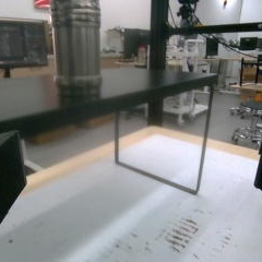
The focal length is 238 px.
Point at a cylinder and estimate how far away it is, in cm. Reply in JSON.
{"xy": [76, 49], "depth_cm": 19.0}
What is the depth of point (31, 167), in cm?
179.5
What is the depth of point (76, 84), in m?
0.20
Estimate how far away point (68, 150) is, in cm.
233.3
